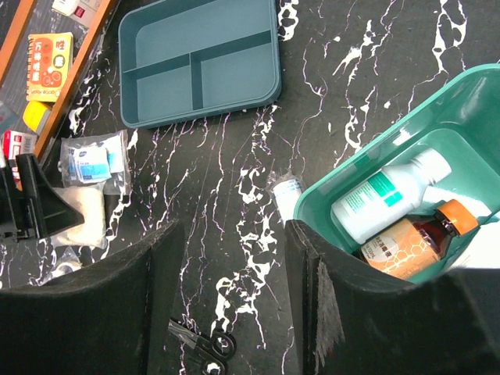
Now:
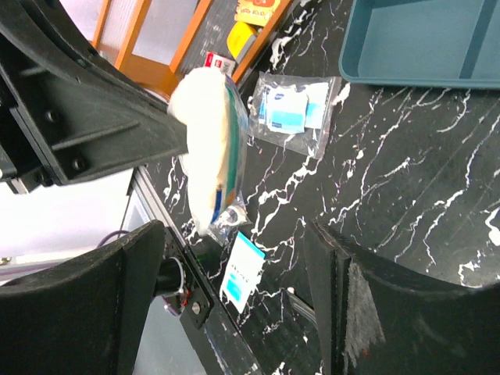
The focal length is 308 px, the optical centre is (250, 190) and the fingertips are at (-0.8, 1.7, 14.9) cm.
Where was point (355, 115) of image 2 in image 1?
[146, 151]
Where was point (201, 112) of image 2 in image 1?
out of view
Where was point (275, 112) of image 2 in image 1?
[83, 167]
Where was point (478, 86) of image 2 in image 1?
[208, 112]
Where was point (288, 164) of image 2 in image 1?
[107, 206]
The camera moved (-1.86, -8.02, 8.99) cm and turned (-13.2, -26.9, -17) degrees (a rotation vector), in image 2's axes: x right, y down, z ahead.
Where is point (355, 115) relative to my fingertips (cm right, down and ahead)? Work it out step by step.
Same point in image 1: (146, 151)
Lens distortion: small
Without the rotation = (146, 151) rotated by (13.2, 26.9, 17) degrees = (319, 70)
Shift in y = 70 - 115 = -45 px
Pixels from centre = 70 - 190 = -120 px
Depth = (focal length · move down - pixels from centre · move ahead) / shift = (308 · (-8.02) - (-120) · 8.99) / (-45) = (-2470.16 - (-1078.8)) / (-45) = -1391.36 / (-45) = 30.9 cm
Right of the camera = (x - centre x) · depth / focal length = (355 - 250) · 30.9 / 308 = 10.5 cm
Down from the camera = (y - centre y) · depth / focal length = (115 - 190) · 30.9 / 308 = -7.5 cm
Offset = (right, down, depth) - fingertips = (10.5, -7.5, 30.9) - (-0.8, 1.7, 14.9) = (11.3, -9.2, 16.0) cm
Between the fingers? no
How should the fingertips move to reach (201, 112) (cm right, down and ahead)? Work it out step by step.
Same point in image 1: out of view, so can't triangulate
Depth ≈ 15.1 cm
Right of the camera = (x - centre x) · depth / focal length = (201 - 250) · 15.1 / 308 = -2.4 cm
Down from the camera = (y - centre y) · depth / focal length = (112 - 190) · 15.1 / 308 = -3.8 cm
Offset = (right, down, depth) - fingertips = (-2.4, -3.8, 15.1) - (-0.8, 1.7, 14.9) = (-1.6, -5.5, 0.2) cm
Between the fingers? no
